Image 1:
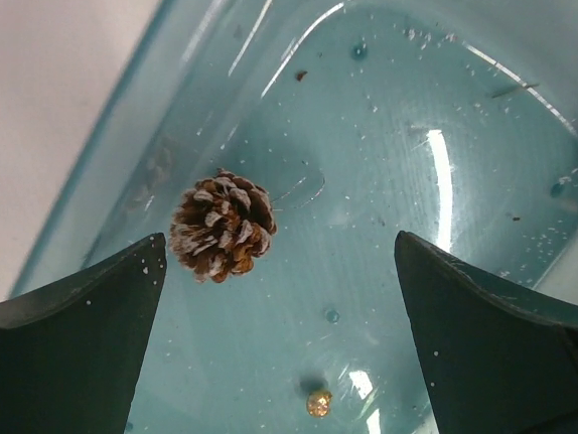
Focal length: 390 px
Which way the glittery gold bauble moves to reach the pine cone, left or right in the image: left.
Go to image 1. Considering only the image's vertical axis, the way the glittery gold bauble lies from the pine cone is down.
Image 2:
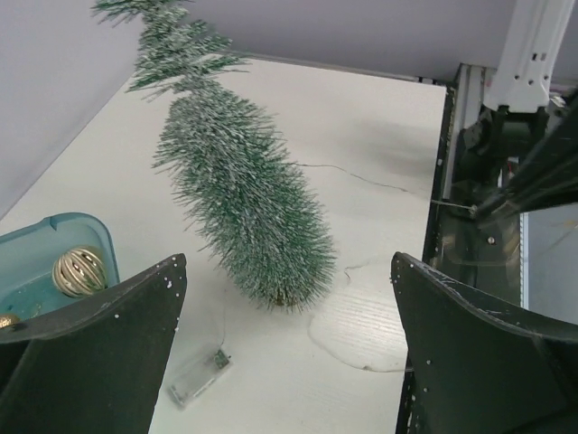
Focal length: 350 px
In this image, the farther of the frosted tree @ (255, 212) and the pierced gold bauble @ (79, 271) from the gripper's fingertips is the pierced gold bauble.
